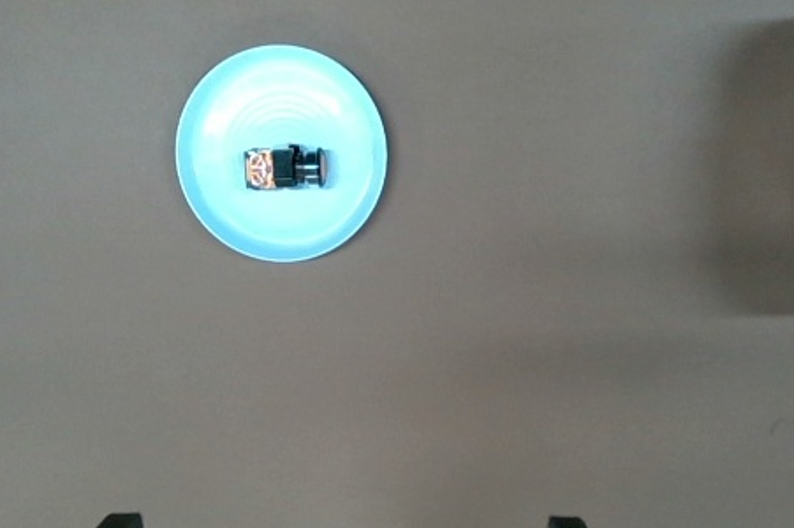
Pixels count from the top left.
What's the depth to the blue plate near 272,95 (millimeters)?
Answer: It's 593 millimeters away.
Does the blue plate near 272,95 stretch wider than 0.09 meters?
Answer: yes
